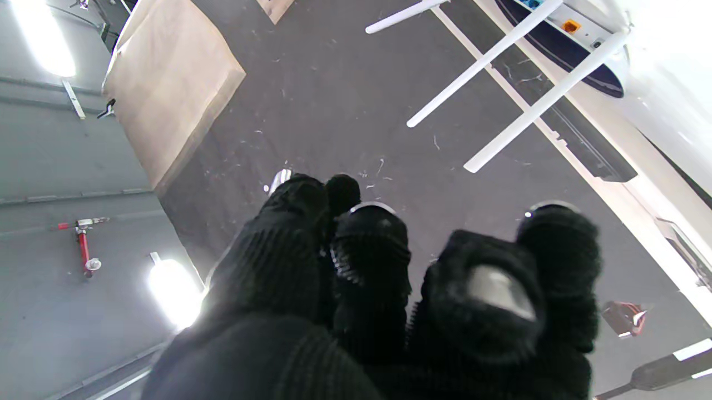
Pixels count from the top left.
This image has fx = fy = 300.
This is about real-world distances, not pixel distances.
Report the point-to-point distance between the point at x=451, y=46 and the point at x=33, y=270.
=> 90.2 in.
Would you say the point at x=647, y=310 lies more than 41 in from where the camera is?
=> No.
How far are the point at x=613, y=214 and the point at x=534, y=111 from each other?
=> 15.3 in.
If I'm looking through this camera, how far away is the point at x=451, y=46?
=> 22.9 in.
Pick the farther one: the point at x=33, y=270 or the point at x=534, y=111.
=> The point at x=33, y=270.
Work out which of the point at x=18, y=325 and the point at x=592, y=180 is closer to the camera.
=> The point at x=592, y=180.
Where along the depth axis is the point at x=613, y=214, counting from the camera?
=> 19.7 in.
